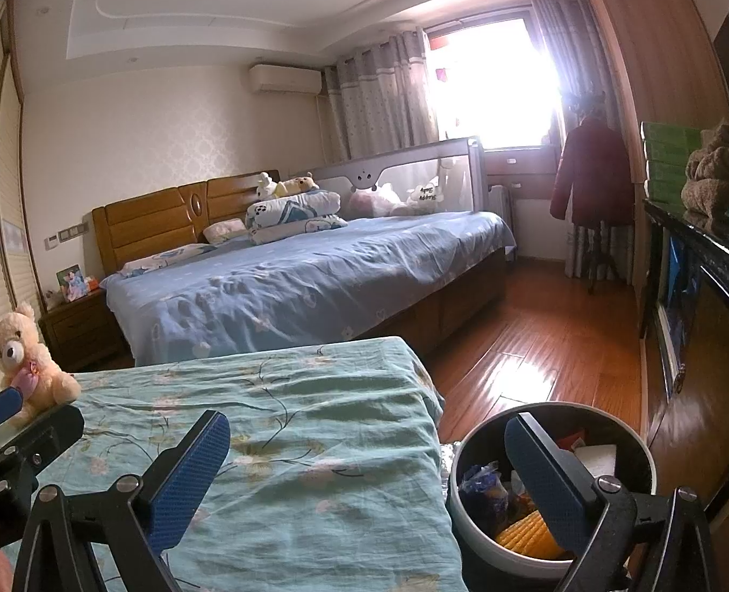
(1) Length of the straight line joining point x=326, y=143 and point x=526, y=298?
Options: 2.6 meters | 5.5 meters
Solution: 2.6 meters
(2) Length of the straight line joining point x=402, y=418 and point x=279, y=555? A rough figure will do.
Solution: 0.2 meters
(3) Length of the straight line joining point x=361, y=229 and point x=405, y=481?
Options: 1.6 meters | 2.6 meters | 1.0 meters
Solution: 1.6 meters
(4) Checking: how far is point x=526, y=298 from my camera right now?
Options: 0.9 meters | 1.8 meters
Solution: 1.8 meters
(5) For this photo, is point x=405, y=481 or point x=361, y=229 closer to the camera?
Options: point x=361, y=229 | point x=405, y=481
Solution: point x=405, y=481
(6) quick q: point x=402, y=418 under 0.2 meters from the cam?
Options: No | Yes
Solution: No
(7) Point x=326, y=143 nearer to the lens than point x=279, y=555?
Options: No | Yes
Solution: No
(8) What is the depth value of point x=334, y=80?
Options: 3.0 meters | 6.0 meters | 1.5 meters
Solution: 3.0 meters
